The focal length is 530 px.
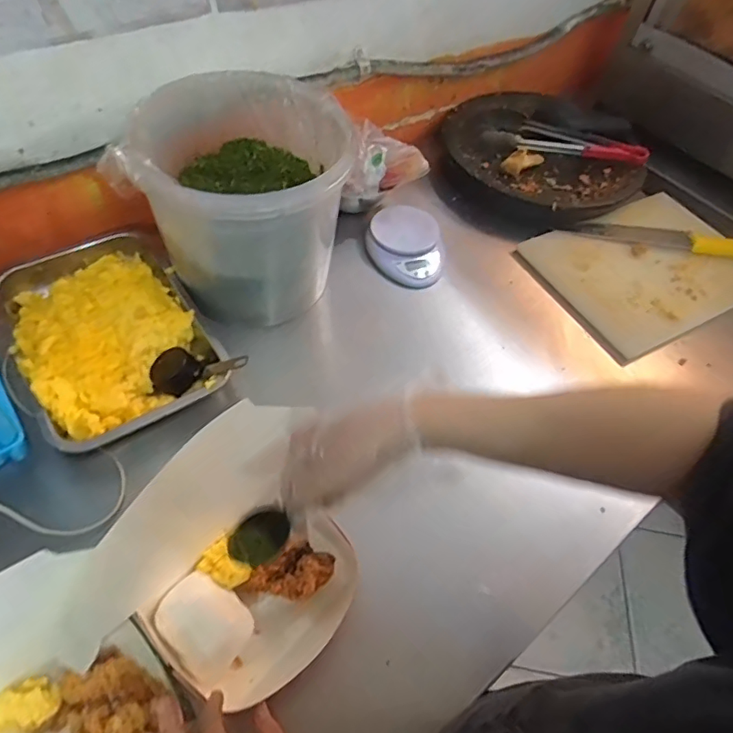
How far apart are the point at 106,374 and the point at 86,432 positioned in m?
0.074

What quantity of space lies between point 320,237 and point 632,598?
1.205m

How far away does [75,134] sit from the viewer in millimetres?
648

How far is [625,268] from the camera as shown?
32.72 inches

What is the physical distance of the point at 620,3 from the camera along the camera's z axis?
3.607 feet

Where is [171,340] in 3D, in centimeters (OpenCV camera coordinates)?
(-24.6, -3.3, 66.7)

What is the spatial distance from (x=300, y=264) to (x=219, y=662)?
484mm

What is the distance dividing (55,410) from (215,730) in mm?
365

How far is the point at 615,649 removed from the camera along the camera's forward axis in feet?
4.345

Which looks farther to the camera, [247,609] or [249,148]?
[249,148]

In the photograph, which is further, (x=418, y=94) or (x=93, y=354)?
(x=418, y=94)

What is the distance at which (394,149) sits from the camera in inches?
32.31

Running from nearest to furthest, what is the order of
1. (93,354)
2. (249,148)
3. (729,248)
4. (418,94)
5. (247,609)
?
(247,609), (93,354), (249,148), (729,248), (418,94)

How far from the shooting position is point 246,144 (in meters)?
0.732

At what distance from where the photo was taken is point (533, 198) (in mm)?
866

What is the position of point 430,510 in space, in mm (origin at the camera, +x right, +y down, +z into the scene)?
(62, 141, 527)

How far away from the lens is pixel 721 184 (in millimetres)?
939

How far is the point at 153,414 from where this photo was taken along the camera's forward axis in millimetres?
613

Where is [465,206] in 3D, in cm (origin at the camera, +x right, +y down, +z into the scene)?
(16.9, -27.5, 90.9)

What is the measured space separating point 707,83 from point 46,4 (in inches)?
38.64

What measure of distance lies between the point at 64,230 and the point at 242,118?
299 millimetres

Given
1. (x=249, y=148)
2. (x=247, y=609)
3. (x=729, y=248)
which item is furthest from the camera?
(x=729, y=248)

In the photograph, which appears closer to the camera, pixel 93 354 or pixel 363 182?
pixel 93 354
